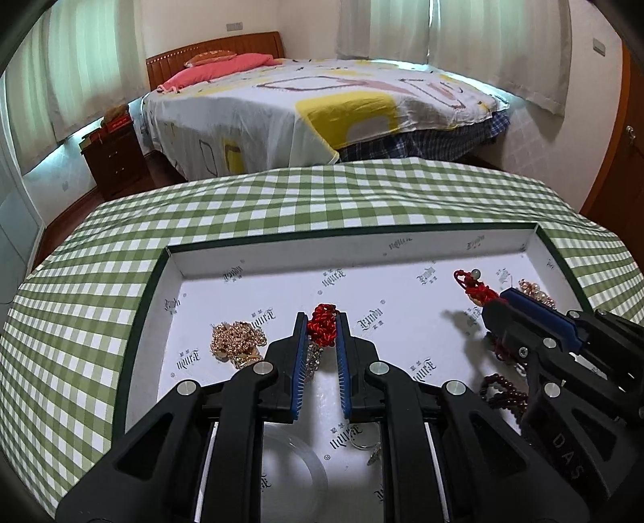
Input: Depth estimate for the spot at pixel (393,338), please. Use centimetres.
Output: 14.5 cm
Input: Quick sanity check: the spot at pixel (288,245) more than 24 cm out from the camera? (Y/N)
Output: N
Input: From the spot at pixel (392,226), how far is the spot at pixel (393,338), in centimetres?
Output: 7.5 cm
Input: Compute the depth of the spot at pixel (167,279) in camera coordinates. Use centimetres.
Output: 15.9 cm
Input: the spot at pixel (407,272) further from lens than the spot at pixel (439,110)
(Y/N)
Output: N
